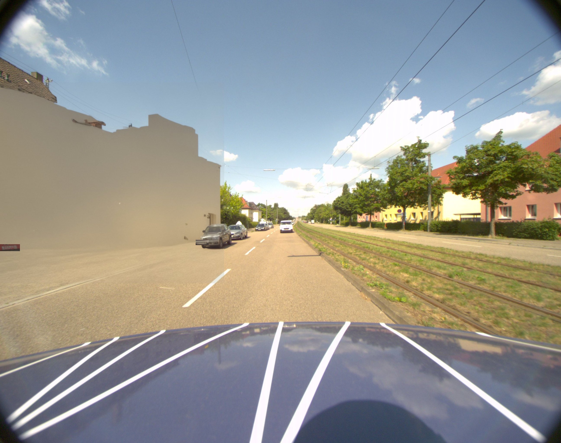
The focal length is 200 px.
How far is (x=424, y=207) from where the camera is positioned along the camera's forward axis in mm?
28690

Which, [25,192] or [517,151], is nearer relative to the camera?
[25,192]

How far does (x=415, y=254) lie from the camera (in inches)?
372

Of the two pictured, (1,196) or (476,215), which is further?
(476,215)

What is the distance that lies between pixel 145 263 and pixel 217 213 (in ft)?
80.6

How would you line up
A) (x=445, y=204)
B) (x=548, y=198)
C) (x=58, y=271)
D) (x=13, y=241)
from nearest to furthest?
(x=58, y=271) < (x=13, y=241) < (x=548, y=198) < (x=445, y=204)

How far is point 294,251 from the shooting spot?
1142 centimetres

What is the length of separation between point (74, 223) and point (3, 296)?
9.66m

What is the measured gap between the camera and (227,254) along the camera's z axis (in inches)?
423

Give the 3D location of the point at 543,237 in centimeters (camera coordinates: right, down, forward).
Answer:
(2015, 107, 1518)

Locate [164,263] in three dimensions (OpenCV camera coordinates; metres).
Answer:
(-5.26, 1.79, 8.84)

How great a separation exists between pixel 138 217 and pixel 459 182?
2955cm

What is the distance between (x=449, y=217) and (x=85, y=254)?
40992 mm

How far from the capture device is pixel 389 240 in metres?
17.5

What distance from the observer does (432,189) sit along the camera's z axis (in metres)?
27.0

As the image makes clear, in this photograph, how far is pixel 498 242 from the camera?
52.6 ft

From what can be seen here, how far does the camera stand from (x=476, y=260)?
26.2 feet

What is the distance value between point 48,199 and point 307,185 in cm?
2301

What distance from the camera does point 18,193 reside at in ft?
31.9

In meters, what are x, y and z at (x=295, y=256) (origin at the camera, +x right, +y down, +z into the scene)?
(0.70, 1.61, 9.62)

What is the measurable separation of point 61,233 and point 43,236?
3.01 feet

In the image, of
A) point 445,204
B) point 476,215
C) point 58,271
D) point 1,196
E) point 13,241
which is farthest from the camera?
point 445,204
